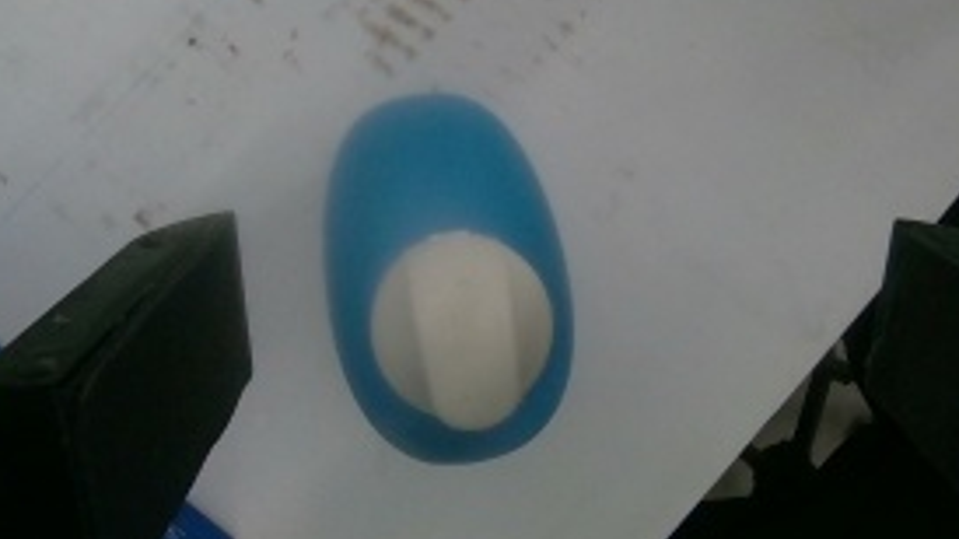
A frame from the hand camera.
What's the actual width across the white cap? Approx. 33 mm
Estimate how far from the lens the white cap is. Approx. 128 mm
